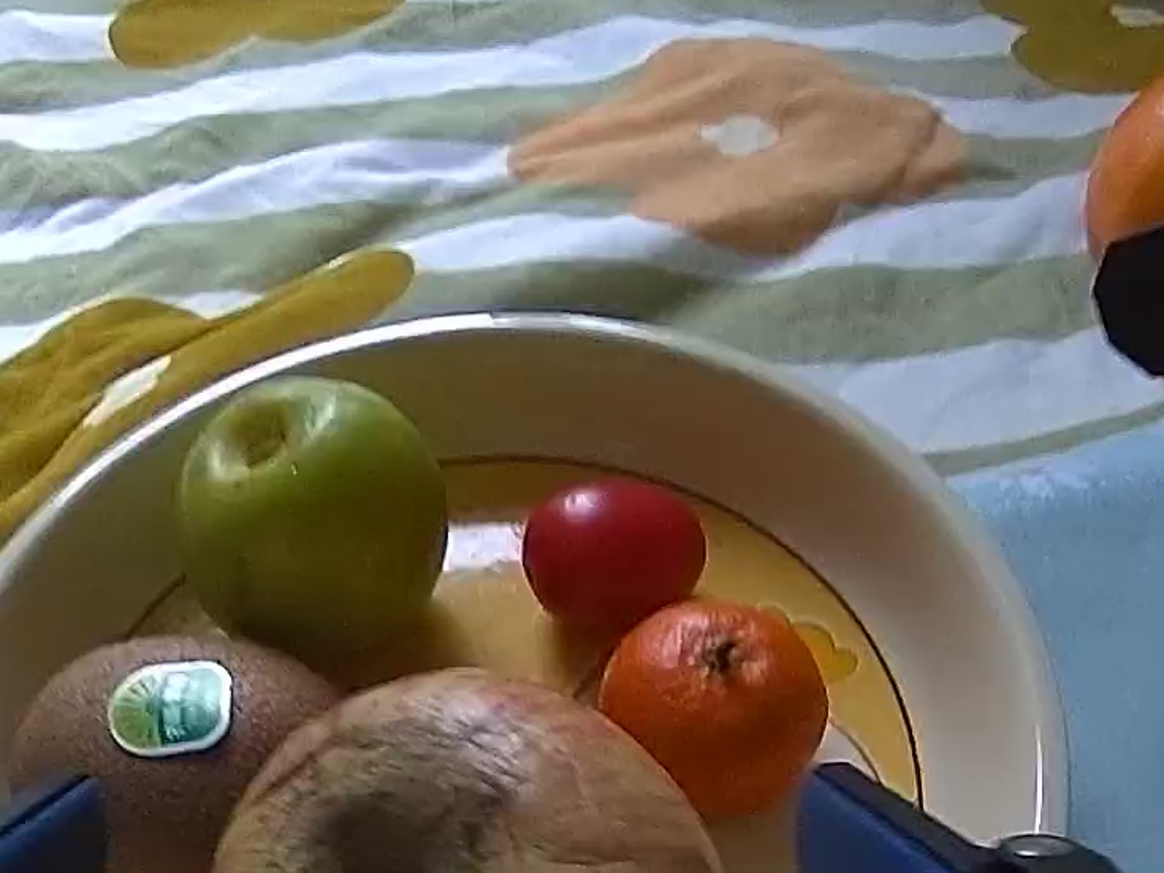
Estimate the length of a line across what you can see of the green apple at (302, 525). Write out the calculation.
Real size ≈ 5.2 cm
Edge pixels: (175, 499), (446, 556)
Size in pixels = √((446 − 175)² + (556 − 499)²) = 277 px
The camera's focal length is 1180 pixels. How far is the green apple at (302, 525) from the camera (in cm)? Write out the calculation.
Distance = focal length × real size / size in pixels = 1180 × 5.2 / 277 = 22.2 cm
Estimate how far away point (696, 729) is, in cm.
18.7
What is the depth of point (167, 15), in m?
0.931
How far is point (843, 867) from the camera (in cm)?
12.4
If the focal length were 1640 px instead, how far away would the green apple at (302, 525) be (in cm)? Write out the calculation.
Distance = focal length × real size / size in pixels = 1640 × 5.2 / 277 = 30.8 cm
